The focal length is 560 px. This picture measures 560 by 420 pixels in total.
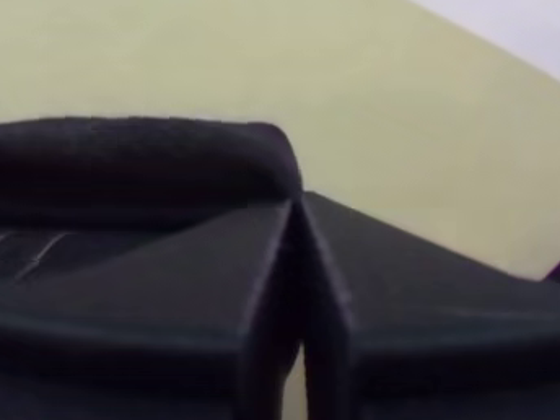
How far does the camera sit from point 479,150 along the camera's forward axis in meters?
0.30

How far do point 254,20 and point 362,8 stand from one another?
3.05 inches

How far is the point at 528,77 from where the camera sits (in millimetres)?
344

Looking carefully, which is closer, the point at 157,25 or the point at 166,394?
the point at 166,394

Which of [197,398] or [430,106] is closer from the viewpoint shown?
[197,398]

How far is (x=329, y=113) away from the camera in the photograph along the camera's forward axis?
30.5 cm

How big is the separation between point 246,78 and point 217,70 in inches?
0.69

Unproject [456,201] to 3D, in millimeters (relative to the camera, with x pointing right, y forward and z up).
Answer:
(90, 280, 2)

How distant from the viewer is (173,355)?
4.1 cm

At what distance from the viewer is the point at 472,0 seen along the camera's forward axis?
45.9 cm

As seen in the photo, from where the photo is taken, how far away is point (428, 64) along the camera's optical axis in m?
0.34

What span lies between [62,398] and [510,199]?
0.918 feet

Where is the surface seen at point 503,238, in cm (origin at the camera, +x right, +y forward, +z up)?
(11.2, 26.9, -1.9)

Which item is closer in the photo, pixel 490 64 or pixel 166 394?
pixel 166 394

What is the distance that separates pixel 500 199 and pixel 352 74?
0.12 meters

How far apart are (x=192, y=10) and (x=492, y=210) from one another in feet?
0.72

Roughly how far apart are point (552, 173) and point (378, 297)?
0.942 ft

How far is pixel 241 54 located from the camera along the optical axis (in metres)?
0.32

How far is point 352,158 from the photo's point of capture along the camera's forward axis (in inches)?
11.34

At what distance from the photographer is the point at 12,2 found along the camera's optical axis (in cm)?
32.1

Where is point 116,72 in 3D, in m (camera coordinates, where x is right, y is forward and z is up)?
(-0.093, 0.299, 0.074)
